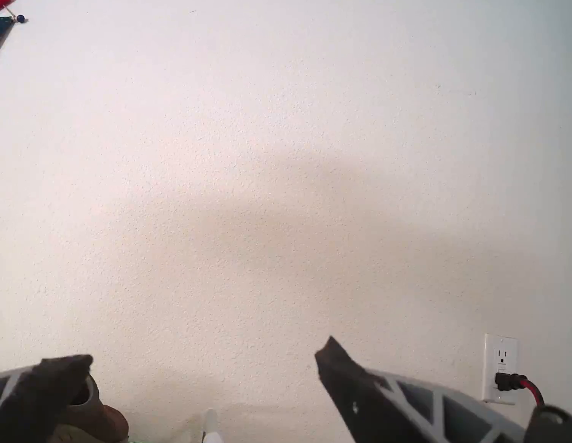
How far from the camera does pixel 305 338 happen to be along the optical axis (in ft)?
1.909

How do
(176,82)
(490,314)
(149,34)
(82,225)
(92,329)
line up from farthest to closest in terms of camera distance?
(149,34) → (176,82) → (490,314) → (82,225) → (92,329)

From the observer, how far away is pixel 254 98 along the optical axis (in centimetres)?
76.1

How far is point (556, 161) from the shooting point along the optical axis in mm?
831

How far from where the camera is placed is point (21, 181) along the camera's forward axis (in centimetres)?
60.8

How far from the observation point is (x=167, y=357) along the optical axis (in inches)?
20.92

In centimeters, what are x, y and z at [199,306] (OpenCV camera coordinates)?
(-13.3, 13.3, 57.4)

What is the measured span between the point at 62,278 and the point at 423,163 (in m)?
0.695

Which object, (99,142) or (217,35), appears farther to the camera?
(217,35)

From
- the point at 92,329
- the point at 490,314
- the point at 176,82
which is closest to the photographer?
the point at 92,329

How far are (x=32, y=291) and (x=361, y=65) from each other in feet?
2.609

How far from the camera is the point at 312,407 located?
54.1 centimetres

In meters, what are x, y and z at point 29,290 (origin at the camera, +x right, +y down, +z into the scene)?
(-0.420, 0.110, 0.531)

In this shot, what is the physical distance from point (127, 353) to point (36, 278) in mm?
209

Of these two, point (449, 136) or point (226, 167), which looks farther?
point (449, 136)

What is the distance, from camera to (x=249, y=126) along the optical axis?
73.1 centimetres

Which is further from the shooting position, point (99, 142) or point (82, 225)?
point (99, 142)

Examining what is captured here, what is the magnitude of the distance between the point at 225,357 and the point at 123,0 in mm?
858

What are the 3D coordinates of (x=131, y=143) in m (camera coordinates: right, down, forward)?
(-0.287, -0.156, 0.677)

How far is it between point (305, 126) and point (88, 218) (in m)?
0.445

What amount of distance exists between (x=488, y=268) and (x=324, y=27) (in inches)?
24.24

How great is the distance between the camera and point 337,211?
684 mm

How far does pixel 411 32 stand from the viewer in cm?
91.6
